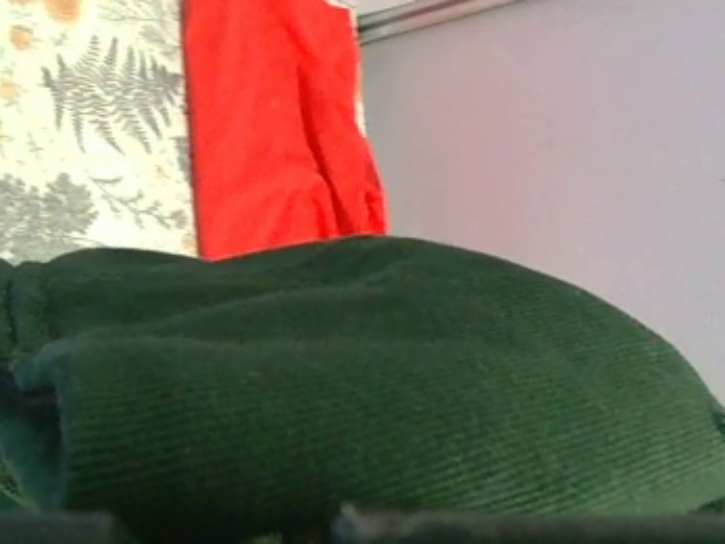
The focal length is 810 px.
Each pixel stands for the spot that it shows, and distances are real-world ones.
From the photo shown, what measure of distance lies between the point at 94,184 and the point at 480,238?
513 millimetres

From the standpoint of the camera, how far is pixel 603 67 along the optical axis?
3.021 feet

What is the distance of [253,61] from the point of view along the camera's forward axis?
782mm

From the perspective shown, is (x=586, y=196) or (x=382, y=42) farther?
(x=382, y=42)

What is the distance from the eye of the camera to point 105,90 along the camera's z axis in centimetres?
63.0

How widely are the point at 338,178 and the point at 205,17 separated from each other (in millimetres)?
232

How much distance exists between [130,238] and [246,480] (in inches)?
23.56

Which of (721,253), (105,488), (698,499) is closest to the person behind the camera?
(105,488)

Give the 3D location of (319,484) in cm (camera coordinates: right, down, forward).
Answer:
(-0.4, 1.9, 7.4)

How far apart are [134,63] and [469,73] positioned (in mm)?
467

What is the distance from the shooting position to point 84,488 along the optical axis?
67mm

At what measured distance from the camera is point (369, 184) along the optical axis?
0.913 m

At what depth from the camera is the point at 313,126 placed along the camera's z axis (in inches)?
34.04

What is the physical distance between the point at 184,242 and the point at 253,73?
19.4cm

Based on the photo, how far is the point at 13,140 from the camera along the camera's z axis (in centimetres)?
54.9

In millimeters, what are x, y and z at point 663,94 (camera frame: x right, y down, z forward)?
(320, -190, 892)

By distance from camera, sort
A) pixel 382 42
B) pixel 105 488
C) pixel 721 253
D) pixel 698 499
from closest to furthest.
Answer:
pixel 105 488 → pixel 698 499 → pixel 721 253 → pixel 382 42

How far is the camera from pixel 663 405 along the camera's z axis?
0.342 ft

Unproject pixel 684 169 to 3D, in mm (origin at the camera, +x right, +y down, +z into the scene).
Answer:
(337, -108, 884)

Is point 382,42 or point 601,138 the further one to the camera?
point 382,42

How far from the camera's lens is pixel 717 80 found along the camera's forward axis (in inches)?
34.13

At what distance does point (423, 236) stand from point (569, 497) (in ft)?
3.090
